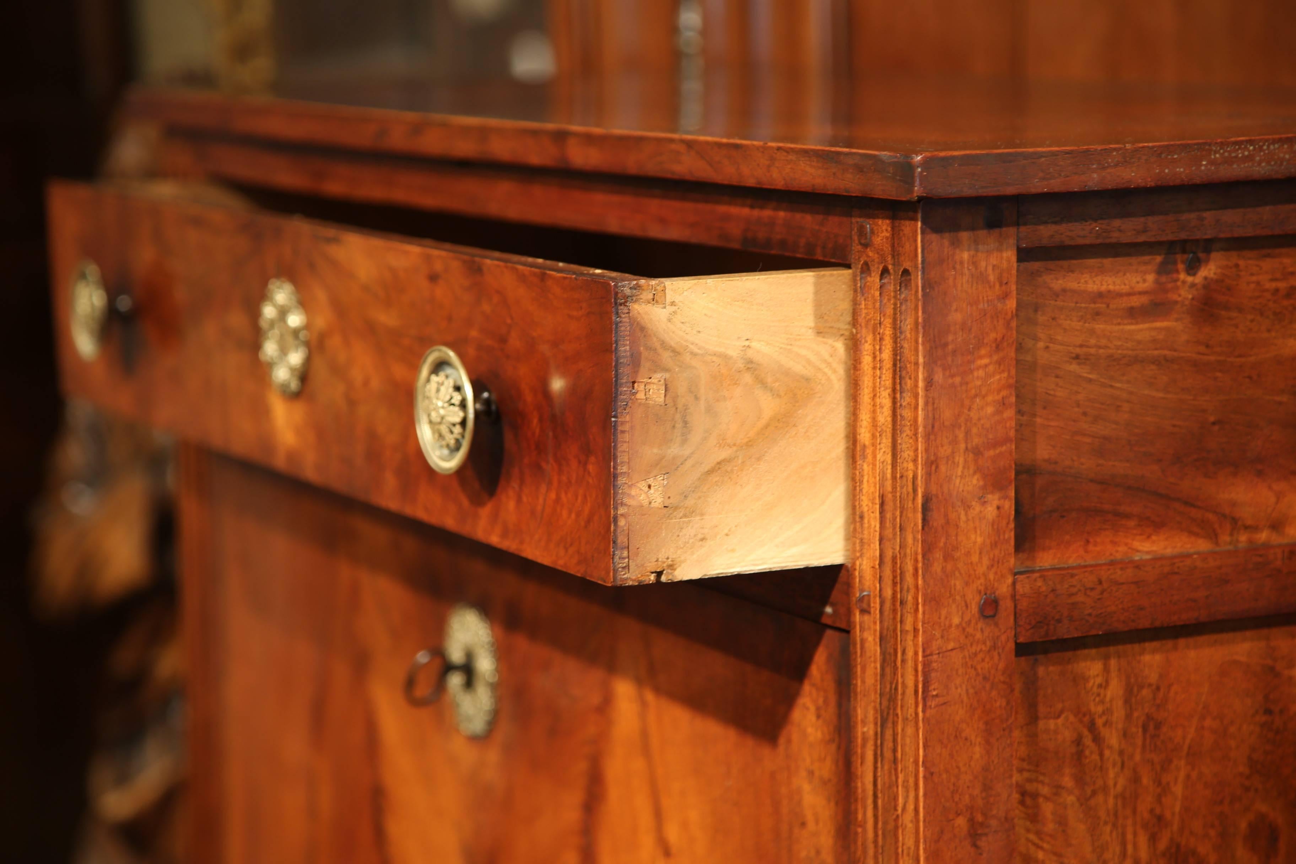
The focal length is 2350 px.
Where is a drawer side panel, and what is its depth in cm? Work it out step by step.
Location: (735, 424)
Edges: (714, 574), (761, 274)
Span in pixels = √((761 - 714)² + (574 - 274)²) = 304 px
True span ≈ 13.5 cm
Depth = focal length × true span / span in pixels = 2350 × 13.5 / 304 = 104.4 cm
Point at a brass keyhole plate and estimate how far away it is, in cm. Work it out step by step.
Location: (471, 670)
Edges: (465, 604), (477, 737)
Span in pixels = √((477 - 465)² + (737 - 604)²) = 134 px
True span ≈ 7.8 cm
Depth = focal length × true span / span in pixels = 2350 × 7.8 / 134 = 136.8 cm
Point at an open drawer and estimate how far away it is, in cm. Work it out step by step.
Location: (542, 338)
Edges: (56, 286), (846, 461)
Span in pixels = √((846 - 56)² + (461 - 286)²) = 809 px
True span ≈ 38.6 cm
Depth = focal length × true span / span in pixels = 2350 × 38.6 / 809 = 112.1 cm
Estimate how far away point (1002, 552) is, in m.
1.06
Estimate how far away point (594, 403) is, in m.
1.04
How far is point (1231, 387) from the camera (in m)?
1.09
